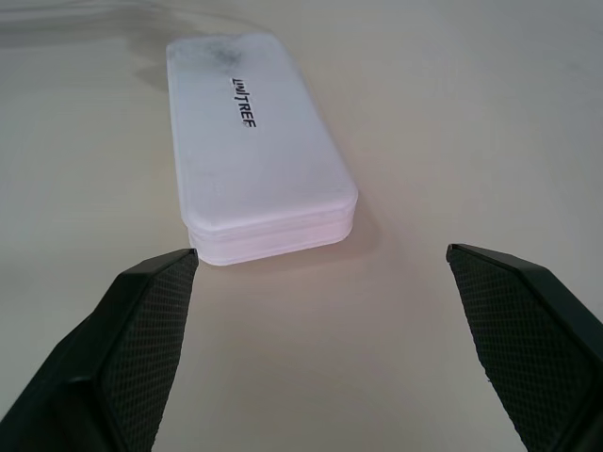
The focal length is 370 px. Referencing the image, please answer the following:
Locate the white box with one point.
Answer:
(250,151)

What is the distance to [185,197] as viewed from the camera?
0.482 feet

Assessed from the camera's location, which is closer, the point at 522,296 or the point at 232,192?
the point at 522,296

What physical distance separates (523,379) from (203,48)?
0.21 m

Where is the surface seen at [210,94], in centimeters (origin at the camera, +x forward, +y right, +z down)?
(18.5, -4.3, -6.6)

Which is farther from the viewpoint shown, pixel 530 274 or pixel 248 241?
pixel 248 241

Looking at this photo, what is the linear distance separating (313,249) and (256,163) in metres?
0.05

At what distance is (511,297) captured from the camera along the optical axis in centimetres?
7.3

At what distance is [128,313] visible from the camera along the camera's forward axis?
0.06 meters

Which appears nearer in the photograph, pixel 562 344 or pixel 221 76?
pixel 562 344

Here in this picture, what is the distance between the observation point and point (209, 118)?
175 millimetres

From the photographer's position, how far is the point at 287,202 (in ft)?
0.48

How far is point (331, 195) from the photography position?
150 mm

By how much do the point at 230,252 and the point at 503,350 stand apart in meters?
0.10

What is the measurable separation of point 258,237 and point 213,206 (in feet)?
0.07

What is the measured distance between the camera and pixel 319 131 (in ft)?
0.57

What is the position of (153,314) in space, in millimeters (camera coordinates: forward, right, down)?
(70, -27, 17)

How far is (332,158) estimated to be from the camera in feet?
0.54
